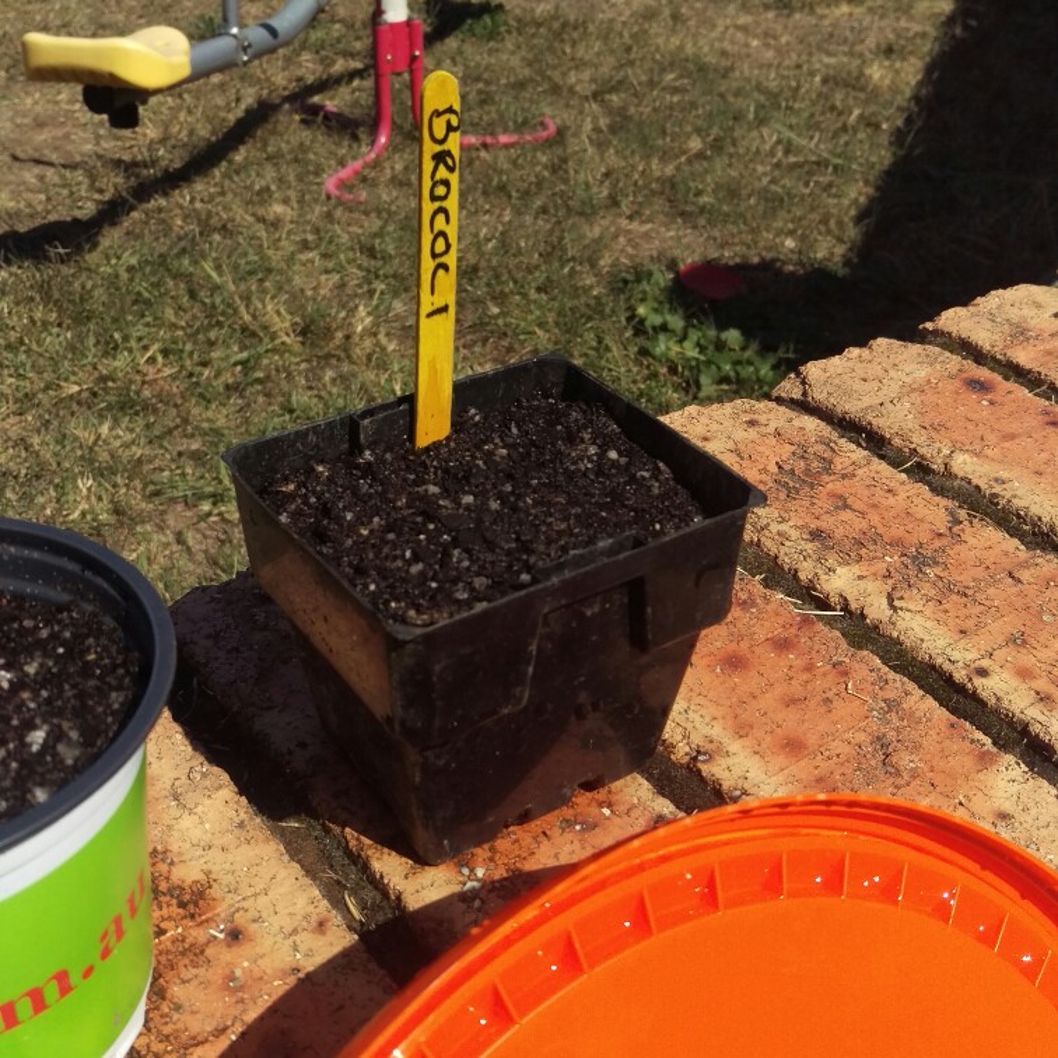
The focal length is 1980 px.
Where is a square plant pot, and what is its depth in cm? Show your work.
Pixel: (505, 654)
Edge pixels: (312, 671), (732, 582)
Size in pixels = √((732 - 312)² + (671 - 582)²) = 429 px
True size ≈ 10.4 cm
Distance = focal length · true size / size in pixels = 1980 · 10.4 / 429 = 48.0 cm
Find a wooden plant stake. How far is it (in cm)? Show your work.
Pixel: (437, 258)
Edge pixels: (431, 442), (440, 70)
Size in pixels = √((440 - 431)² + (442 - 70)²) = 372 px
True size ≈ 9.1 cm
Distance = focal length · true size / size in pixels = 1980 · 9.1 / 372 = 48.4 cm
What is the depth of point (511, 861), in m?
0.509
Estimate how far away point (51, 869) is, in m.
0.408
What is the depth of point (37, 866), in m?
0.405
